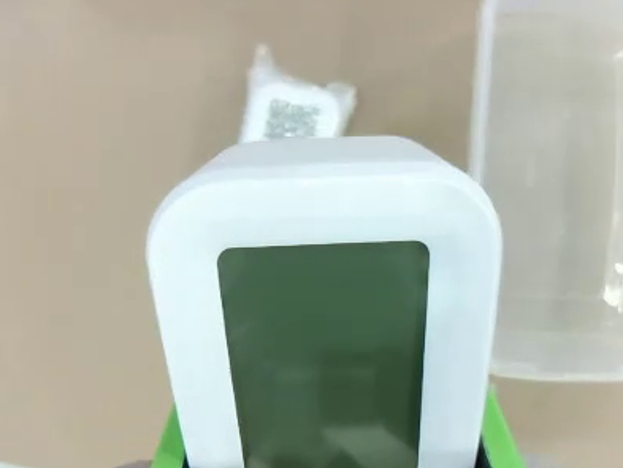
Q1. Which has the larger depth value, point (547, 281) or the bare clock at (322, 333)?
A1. Point (547, 281)

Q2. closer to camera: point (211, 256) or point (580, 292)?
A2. Point (211, 256)

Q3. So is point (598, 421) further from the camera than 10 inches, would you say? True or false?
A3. True

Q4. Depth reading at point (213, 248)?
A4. 3.9 inches

